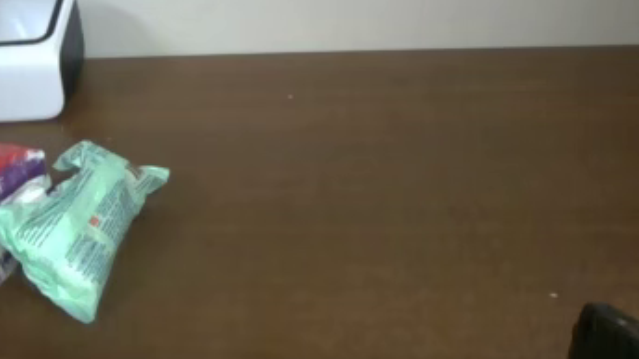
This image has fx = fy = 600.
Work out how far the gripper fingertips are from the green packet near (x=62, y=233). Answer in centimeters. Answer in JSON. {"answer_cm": 26.1}
